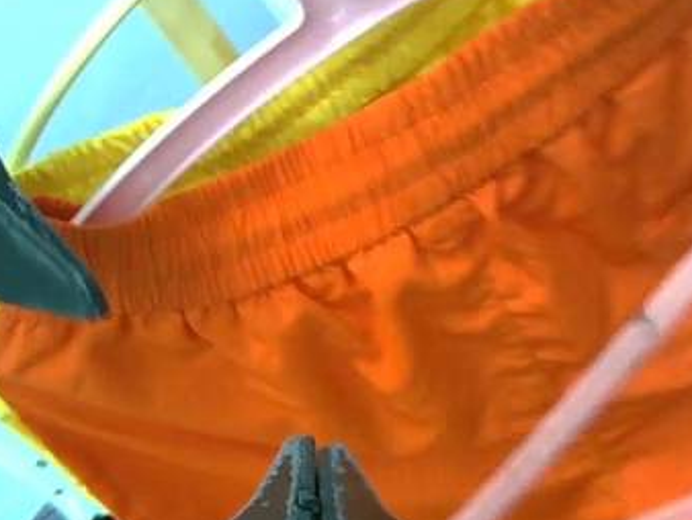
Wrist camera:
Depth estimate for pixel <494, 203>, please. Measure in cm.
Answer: Roughly 30.4 centimetres.
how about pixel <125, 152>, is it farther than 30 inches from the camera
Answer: No
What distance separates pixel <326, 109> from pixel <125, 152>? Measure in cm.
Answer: About 8.4 centimetres apart.
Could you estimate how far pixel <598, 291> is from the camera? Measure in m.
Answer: That's 0.350 metres.
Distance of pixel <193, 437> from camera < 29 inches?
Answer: Yes
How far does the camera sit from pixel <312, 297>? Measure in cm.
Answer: Its depth is about 31.9 centimetres.
